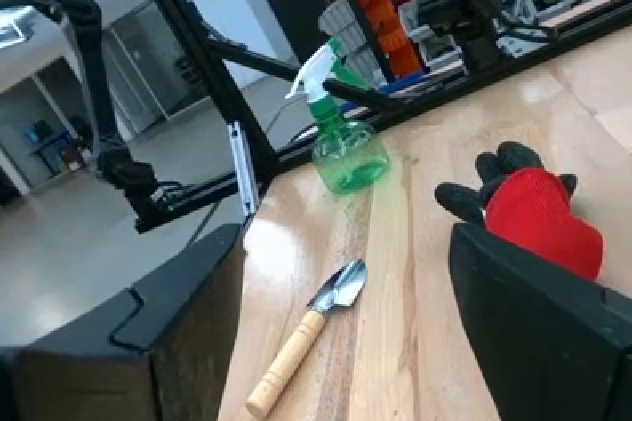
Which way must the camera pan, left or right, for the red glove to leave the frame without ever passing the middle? Left.
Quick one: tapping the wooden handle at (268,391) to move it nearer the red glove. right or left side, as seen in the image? Left.
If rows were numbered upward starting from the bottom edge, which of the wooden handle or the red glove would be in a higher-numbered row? The red glove.
